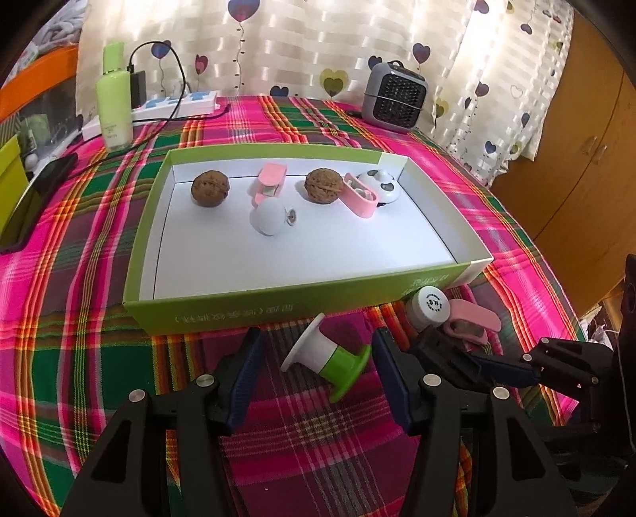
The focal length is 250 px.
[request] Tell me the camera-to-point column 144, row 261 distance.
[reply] 111mm
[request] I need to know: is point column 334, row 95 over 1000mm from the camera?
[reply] No
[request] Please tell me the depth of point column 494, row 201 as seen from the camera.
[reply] 331mm
